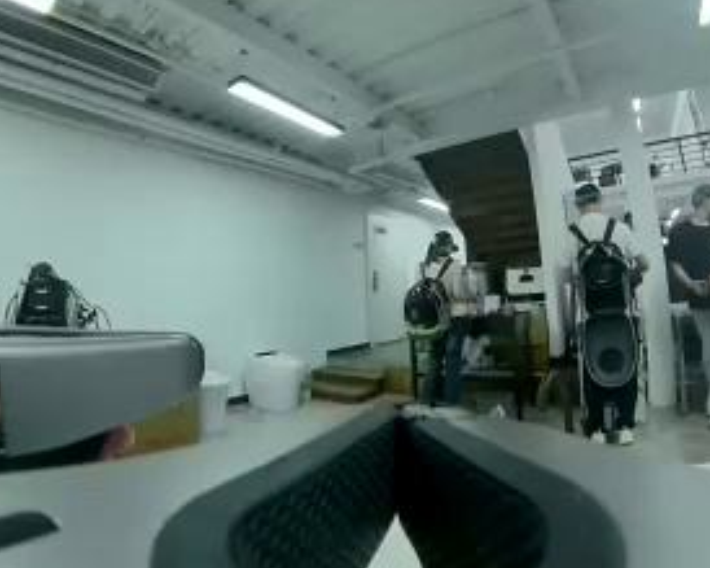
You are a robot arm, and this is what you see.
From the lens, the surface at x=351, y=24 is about 227.6 cm away.
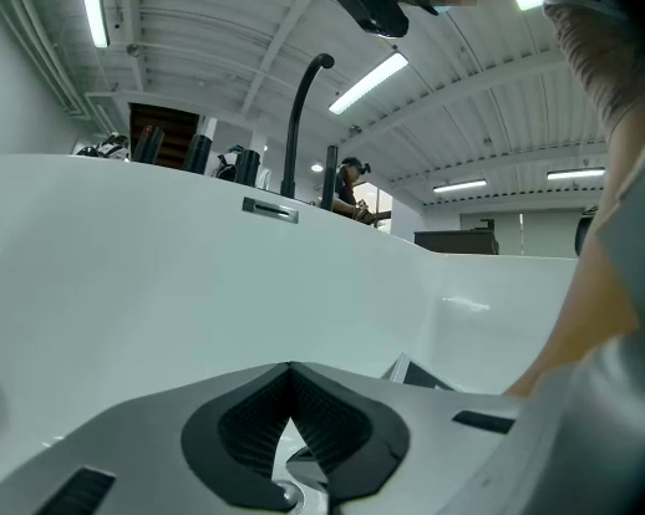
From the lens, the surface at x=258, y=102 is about 239.2 cm away.
